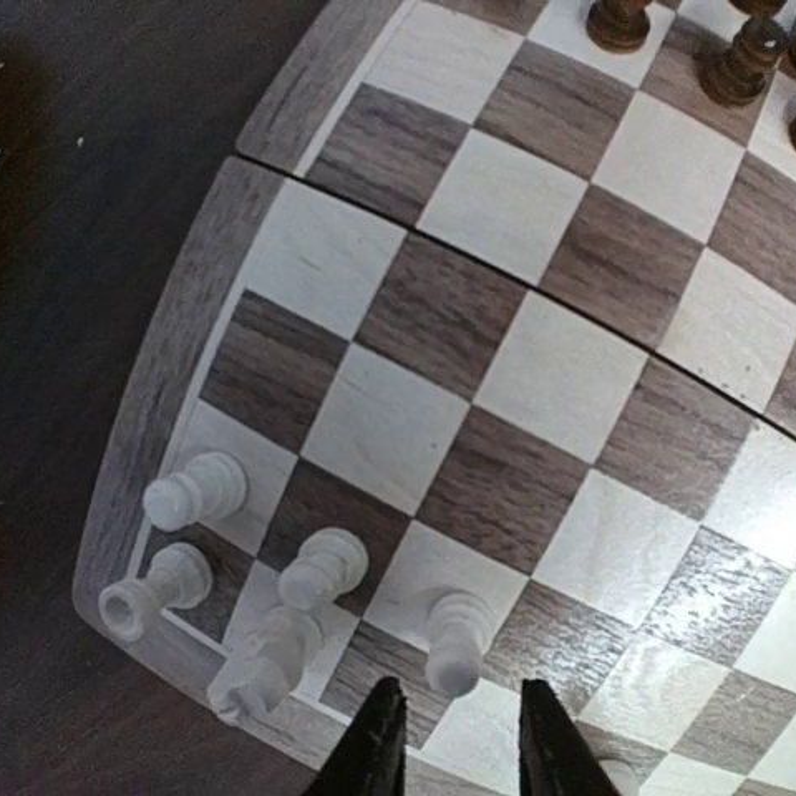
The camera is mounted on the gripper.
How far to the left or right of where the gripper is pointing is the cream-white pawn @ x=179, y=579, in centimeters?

7.0cm to the left.

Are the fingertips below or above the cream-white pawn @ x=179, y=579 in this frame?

Below.

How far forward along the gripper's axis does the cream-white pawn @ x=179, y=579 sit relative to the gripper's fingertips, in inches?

About 1.2in.

